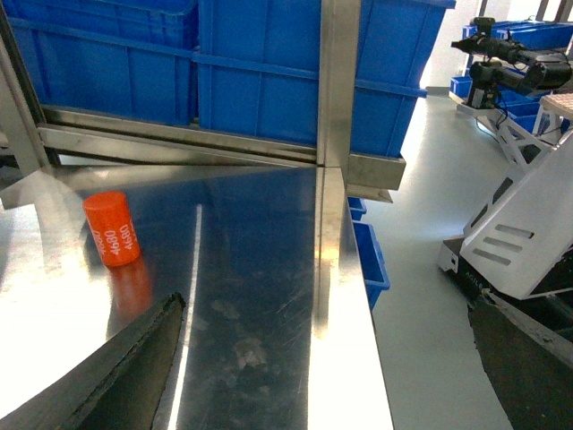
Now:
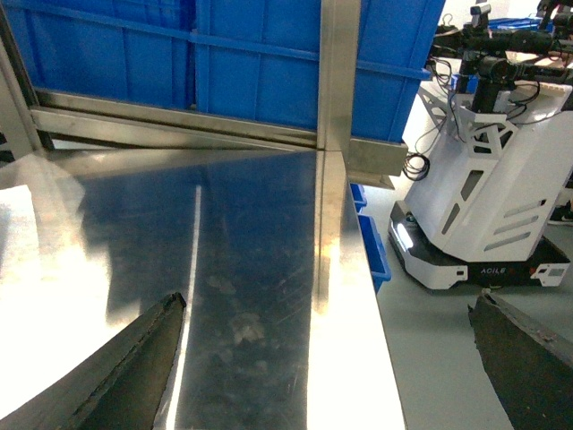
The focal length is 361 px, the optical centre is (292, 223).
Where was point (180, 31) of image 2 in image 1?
[183, 50]
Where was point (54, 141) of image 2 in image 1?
[60, 157]
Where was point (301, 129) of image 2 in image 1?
[301, 145]
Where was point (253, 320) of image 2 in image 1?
[256, 345]
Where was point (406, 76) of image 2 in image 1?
[404, 94]
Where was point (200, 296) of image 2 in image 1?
[204, 320]
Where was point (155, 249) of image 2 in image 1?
[161, 271]
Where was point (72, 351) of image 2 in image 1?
hidden
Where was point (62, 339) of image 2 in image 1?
[75, 365]
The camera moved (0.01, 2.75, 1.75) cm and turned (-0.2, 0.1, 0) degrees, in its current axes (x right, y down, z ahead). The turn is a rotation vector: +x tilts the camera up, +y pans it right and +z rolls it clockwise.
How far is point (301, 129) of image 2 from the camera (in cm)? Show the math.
Match in image 1: (301, 145)
Lens distortion: small
Corrected for the turn = (301, 145) rotated by (0.2, -0.1, 0) degrees = (300, 144)
Disparity in y = 144 − 129 = 15 px
Pixels from centre = 144 − 223 = -79 px
Depth = (focal length × move down − pixels from centre × move ahead) / disparity = (361 × 2.75 − (-79) × 1.75) / 15 = (992.75 − (-138.25)) / 15 = 1131 / 15 = 75.4 cm
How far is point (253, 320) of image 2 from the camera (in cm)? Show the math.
Match in image 1: (256, 345)
Lens distortion: small
Corrected for the turn = (256, 345) rotated by (0.2, -0.1, 0) degrees = (255, 344)
Disparity in y = 344 − 320 = 24 px
Pixels from centre = 344 − 223 = 121 px
Depth = (focal length × move down − pixels from centre × move ahead) / disparity = (361 × 2.75 − 121 × 1.75) / 24 = (992.75 − 211.75) / 24 = 781 / 24 = 32.5 cm
